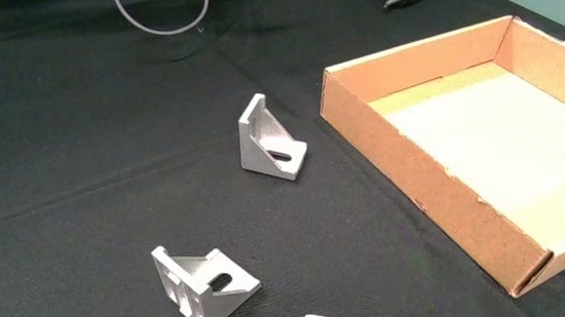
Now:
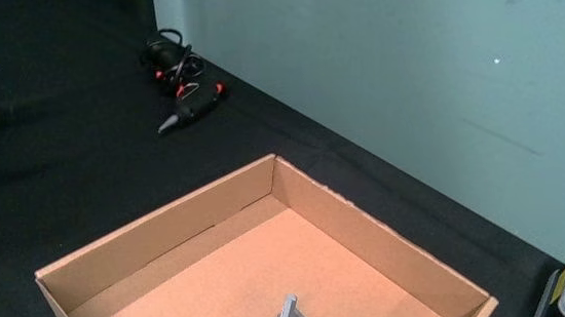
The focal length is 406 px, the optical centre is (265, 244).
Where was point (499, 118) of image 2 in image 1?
out of view
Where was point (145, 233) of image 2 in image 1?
[399, 62]
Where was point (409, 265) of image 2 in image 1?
out of view
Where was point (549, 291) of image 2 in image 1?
out of view
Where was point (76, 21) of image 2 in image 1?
out of view
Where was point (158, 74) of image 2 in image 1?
out of view
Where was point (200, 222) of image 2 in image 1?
[435, 68]
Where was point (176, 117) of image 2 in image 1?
out of view
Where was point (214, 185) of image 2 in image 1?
[457, 33]
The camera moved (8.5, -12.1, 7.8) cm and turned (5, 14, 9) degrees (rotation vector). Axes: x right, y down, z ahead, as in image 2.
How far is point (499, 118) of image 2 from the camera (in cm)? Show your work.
In image 1: out of view, so can't triangulate
Depth: about 57.4 cm
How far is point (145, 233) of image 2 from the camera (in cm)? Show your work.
In image 1: (399, 62)
Lens distortion: small
Corrected for the turn = (399, 62) rotated by (-5, -14, -9) degrees = (268, 100)
Parallax in y = 100 - 233 = -133 px
Pixels from centre = 100 - 244 = -144 px
Depth = (focal length * move down - pixels from centre * move ahead) / parallax = (406 * (-12.1) - (-144) * 7.8) / (-133) = (-4912.6 - (-1123.2)) / (-133) = -3789.4 / (-133) = 28.5 cm
